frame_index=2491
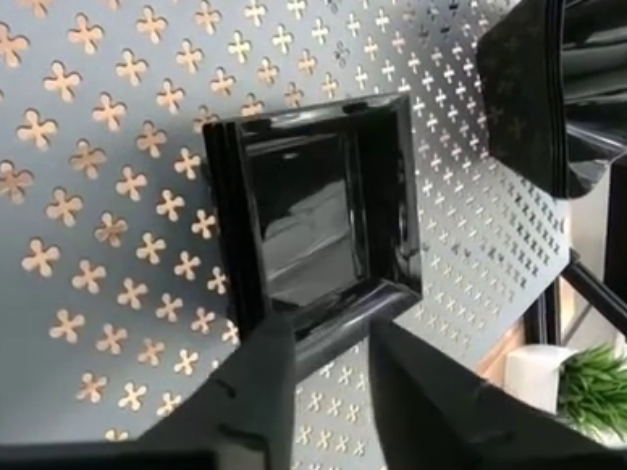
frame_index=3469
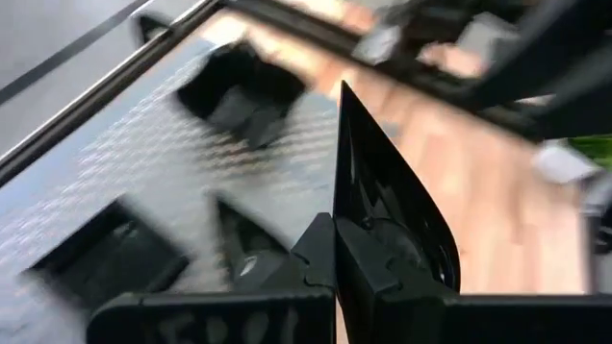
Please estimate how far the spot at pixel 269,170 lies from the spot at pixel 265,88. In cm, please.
The distance is about 7.9 cm.
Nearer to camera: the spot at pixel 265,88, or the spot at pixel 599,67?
I'd say the spot at pixel 599,67.
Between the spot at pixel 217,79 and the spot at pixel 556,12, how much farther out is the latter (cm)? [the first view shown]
Depth difference is 5.7 cm.
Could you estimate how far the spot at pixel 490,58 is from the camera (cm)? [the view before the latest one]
Roughly 22.1 cm from the viewpoint.
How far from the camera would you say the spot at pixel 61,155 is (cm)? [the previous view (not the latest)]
Its depth is about 10.4 cm.
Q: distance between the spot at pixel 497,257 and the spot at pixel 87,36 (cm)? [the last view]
Looks like 213.4 cm.
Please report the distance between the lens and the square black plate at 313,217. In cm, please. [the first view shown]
Approximately 14.2 cm.
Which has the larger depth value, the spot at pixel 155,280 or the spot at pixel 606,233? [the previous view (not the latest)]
The spot at pixel 606,233 is the farther one.
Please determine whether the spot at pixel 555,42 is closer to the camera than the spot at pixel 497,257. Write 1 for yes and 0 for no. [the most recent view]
1
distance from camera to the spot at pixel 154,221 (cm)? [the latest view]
Its depth is about 22.6 cm.
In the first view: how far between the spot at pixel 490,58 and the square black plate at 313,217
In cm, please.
Straight line: 12.7 cm.
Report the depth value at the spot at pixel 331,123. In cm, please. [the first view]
13.7 cm or so.
